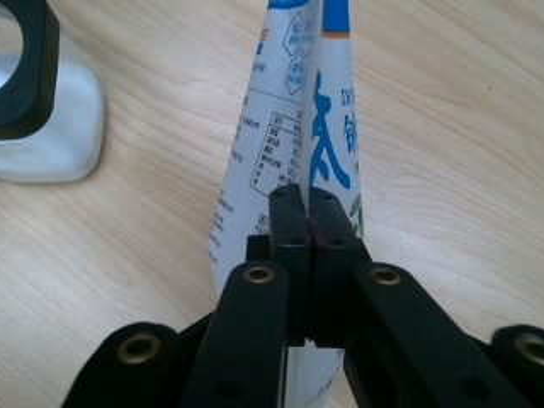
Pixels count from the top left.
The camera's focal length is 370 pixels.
Could you tell me how far apart the spot at (19, 213) and the spot at (247, 359) really are (mm)?
226 mm
Could you tell me how far apart the spot at (58, 28) and the spot at (36, 386) really are (mm)?
187 mm
Could you tell me how far apart the spot at (340, 340) and the spot at (366, 186) really are (mm)?
172 mm
Less than 100 mm between the lens and the spot at (36, 386)?
no
Less than 100 mm from the camera: is that where the spot at (247, 359) is?
yes
how far away is the spot at (19, 213) from the camera in this shot
Measure in mm.
221 mm
